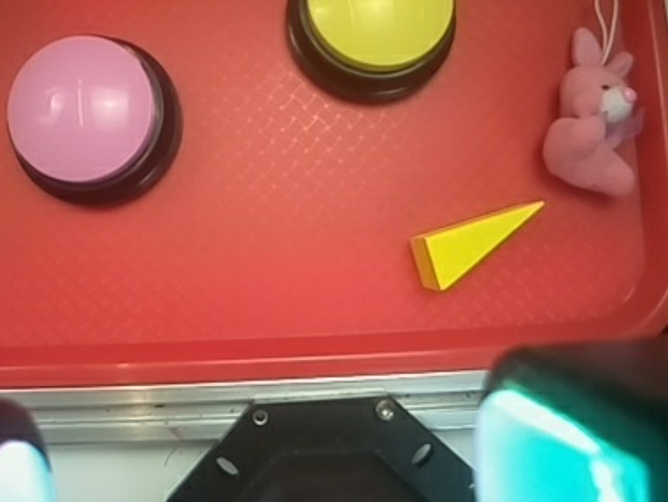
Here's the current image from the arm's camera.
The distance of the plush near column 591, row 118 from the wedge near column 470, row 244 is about 8.6 cm.
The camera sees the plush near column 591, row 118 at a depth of 28.6 cm.
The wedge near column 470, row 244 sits 28.1 cm from the camera.
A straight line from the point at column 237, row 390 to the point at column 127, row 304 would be 7.1 cm long.
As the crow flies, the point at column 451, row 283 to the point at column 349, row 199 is 6.7 cm.
